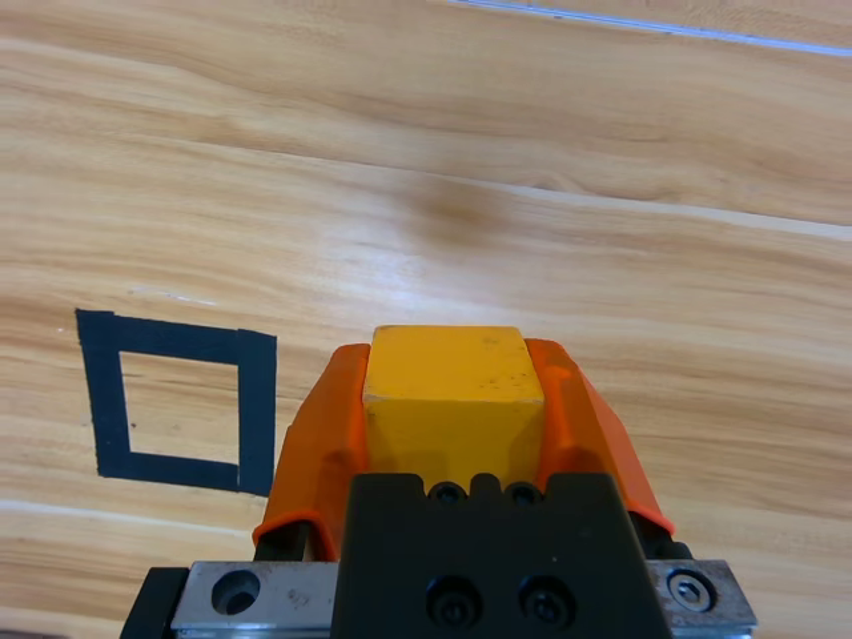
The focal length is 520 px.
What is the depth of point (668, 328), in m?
0.25
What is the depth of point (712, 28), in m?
0.20
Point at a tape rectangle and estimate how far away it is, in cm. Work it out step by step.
Position in the image: (175, 401)
Endpoints: (89, 391), (274, 414)
Span in pixels = sqrt((274 - 89)**2 + (414 - 391)**2) = 186 px
Real span ~ 10.0 cm
Distance from the camera = focal length * real span / span in pixels = 520 * 10.0 / 186 = 28.0 cm
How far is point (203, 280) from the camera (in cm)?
25.1
